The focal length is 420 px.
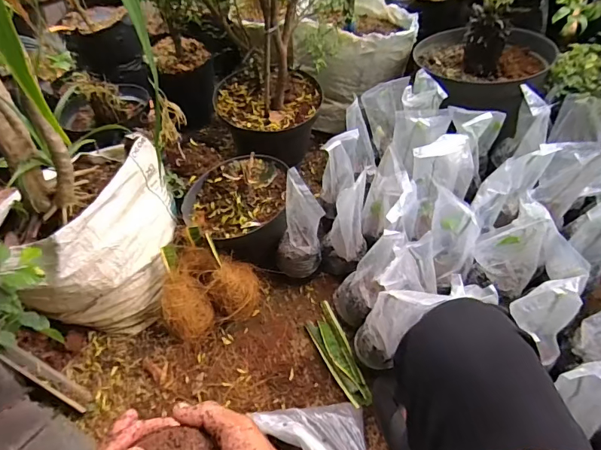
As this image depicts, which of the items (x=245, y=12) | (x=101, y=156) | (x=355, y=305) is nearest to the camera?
(x=355, y=305)

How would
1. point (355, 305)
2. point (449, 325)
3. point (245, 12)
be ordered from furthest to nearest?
point (245, 12) → point (355, 305) → point (449, 325)

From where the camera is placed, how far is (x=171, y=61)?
119.1cm

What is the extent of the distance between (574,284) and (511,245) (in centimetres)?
12.3

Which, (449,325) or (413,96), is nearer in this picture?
(449,325)

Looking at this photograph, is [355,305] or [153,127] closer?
[355,305]

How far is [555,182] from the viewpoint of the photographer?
2.781ft

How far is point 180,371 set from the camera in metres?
0.806

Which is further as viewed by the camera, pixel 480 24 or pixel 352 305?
pixel 480 24

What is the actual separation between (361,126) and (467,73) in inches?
15.05

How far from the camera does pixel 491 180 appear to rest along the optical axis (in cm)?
78.6

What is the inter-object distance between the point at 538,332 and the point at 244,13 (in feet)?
4.202

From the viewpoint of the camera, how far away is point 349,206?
77.4 cm

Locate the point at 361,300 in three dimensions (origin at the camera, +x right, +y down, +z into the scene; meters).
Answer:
(0.112, 0.138, 0.770)

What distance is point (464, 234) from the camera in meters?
0.725

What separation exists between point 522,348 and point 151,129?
2.973 feet

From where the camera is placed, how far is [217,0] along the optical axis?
39.79 inches

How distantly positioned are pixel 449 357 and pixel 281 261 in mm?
541

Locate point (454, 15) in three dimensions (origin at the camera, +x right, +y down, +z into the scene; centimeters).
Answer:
(51.4, -70.0, 140.8)

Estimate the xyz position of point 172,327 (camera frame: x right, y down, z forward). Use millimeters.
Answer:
(-242, 194, 795)

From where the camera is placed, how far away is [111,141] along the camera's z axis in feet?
3.314

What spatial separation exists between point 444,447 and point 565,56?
1.059 m

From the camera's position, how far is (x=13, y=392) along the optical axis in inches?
27.21
